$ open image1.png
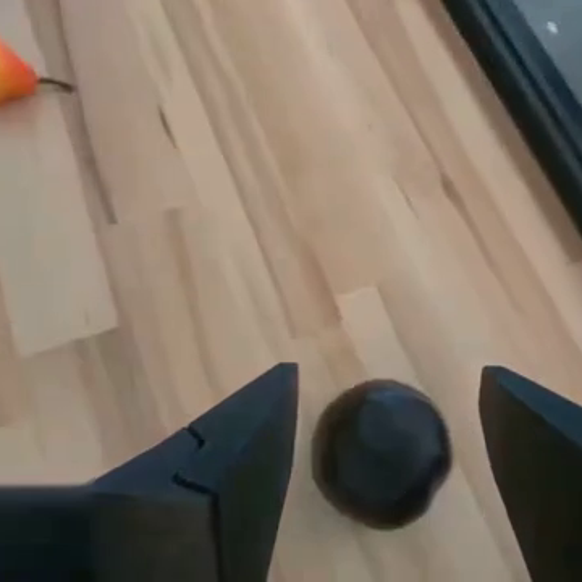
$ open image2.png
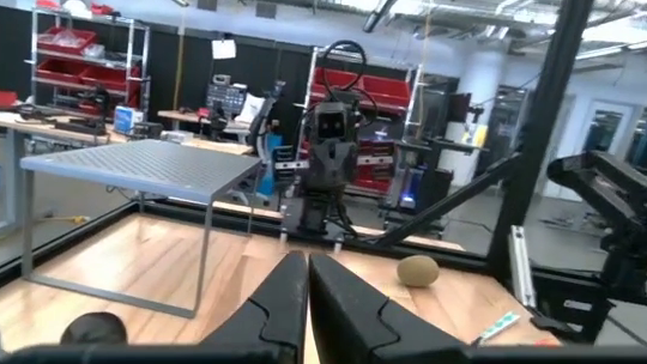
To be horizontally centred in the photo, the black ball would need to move right.
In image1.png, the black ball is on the right.
